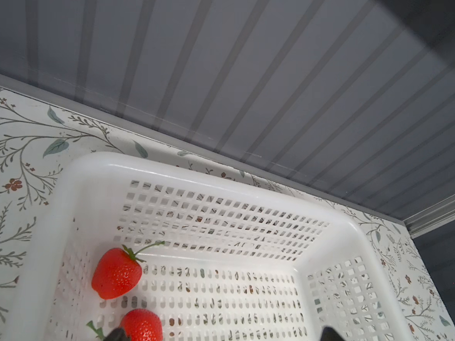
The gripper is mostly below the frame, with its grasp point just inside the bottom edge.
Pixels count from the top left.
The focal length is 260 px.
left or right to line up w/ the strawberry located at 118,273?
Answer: left
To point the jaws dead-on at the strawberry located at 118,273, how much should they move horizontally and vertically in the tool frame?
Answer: 9.3cm to the left / 7.8cm down
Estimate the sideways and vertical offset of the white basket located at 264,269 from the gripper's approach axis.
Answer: 5.9cm to the right / 16.0cm down
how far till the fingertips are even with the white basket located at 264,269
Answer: about 21.2cm
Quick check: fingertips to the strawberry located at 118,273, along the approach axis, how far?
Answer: about 11.7cm
